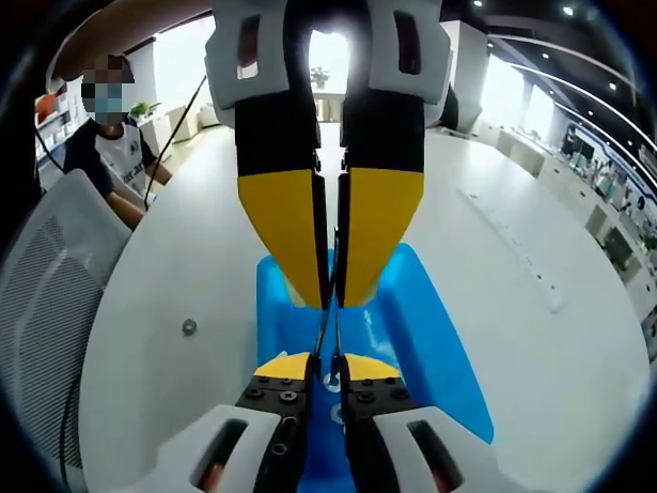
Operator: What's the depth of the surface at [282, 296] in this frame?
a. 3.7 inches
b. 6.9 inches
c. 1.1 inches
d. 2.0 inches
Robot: b. 6.9 inches
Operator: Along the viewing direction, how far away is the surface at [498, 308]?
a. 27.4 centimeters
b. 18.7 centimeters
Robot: b. 18.7 centimeters
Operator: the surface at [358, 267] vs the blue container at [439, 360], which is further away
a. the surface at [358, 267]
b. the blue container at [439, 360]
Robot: b. the blue container at [439, 360]
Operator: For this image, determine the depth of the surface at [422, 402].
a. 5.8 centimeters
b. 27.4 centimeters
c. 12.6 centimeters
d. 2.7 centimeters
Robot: c. 12.6 centimeters
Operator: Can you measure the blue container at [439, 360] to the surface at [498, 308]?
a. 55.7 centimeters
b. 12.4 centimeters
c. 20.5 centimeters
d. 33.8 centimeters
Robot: b. 12.4 centimeters
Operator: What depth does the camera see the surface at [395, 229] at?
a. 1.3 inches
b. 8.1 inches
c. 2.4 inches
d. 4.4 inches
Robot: c. 2.4 inches
